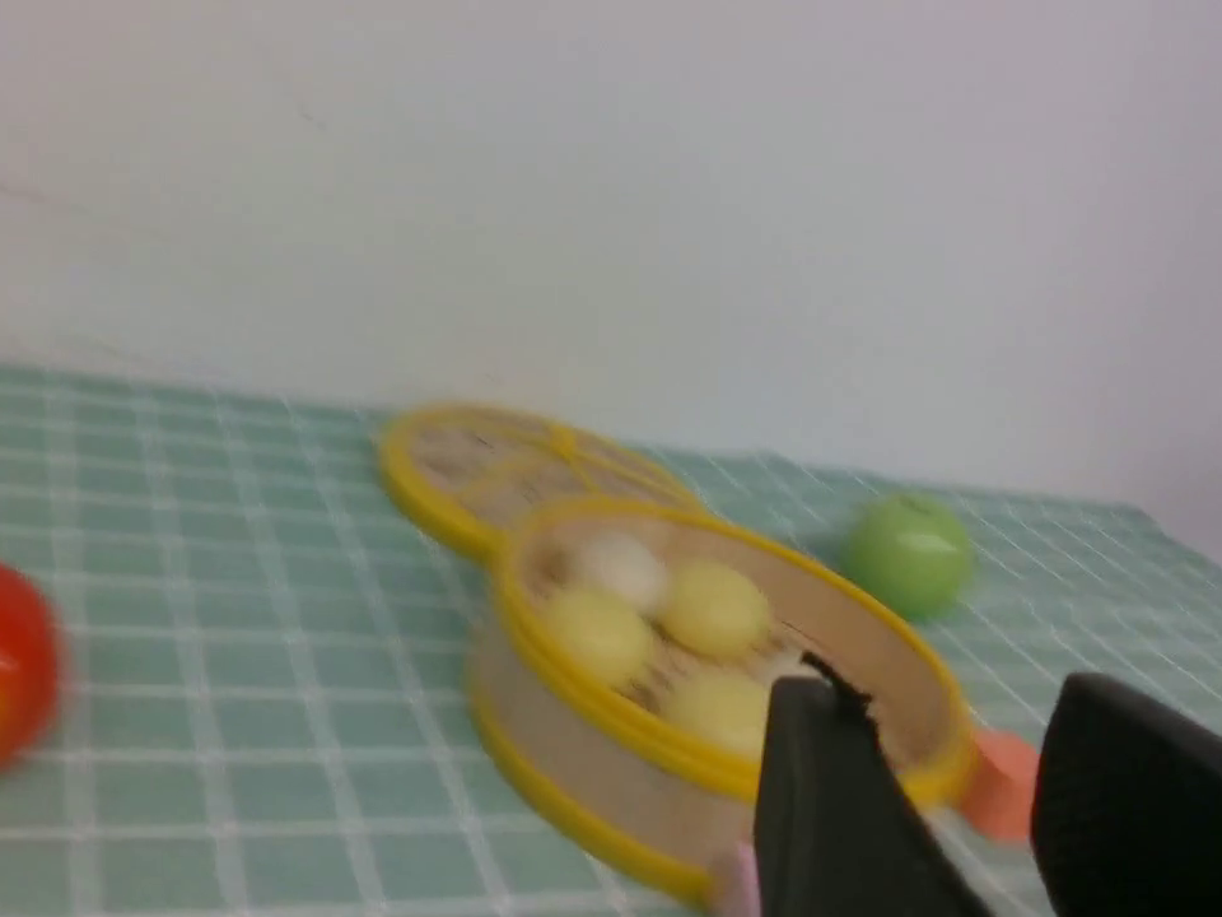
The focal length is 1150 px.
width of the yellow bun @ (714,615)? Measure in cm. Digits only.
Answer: 5.7
